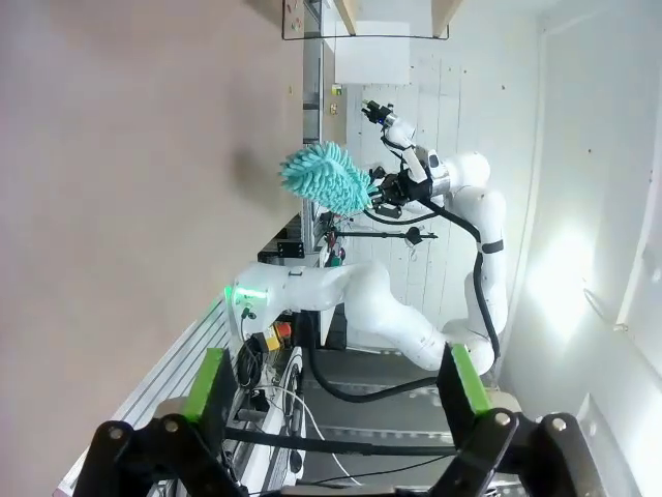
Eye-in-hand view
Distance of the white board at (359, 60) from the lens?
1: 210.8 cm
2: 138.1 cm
1: 210.8 cm
